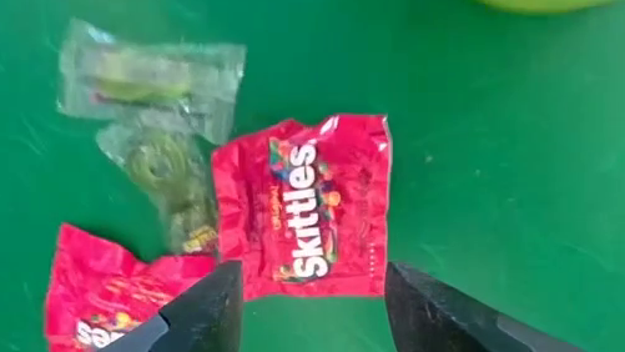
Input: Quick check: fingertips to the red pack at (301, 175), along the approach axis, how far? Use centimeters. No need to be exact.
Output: 7 cm.
